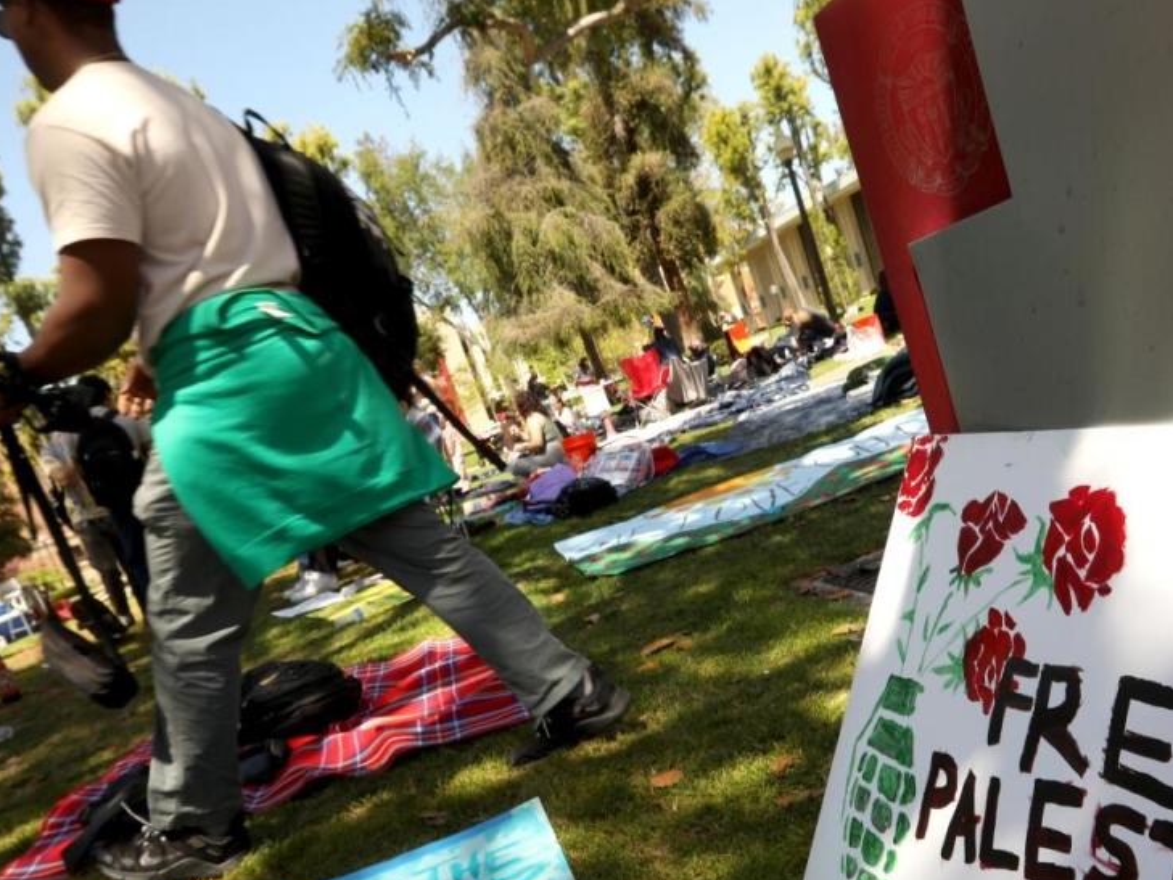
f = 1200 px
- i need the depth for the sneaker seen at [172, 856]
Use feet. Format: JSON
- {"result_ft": 7.1}
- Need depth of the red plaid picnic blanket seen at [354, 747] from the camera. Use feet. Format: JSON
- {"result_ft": 8.7}
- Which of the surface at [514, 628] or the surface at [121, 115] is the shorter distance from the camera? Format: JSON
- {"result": "surface at [121, 115]"}
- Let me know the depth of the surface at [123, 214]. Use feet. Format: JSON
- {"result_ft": 6.0}
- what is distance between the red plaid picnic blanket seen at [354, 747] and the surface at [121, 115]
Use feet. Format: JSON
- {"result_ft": 4.6}
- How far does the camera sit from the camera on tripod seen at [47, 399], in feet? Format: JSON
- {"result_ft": 6.7}
